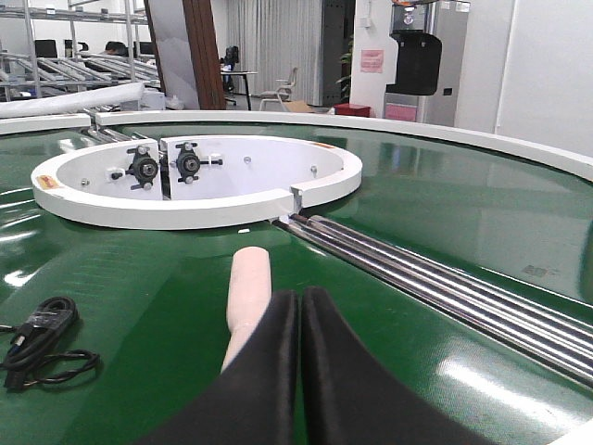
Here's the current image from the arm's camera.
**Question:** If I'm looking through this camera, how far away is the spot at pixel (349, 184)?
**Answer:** 83.9 cm

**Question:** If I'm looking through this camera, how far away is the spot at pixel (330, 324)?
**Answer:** 9.6 cm

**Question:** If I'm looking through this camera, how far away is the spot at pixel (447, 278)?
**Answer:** 55.4 cm

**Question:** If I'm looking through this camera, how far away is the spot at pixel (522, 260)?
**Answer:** 61.1 cm

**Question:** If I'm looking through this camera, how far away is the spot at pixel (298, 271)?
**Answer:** 56.4 cm

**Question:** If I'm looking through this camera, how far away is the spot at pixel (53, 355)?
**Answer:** 39.5 cm

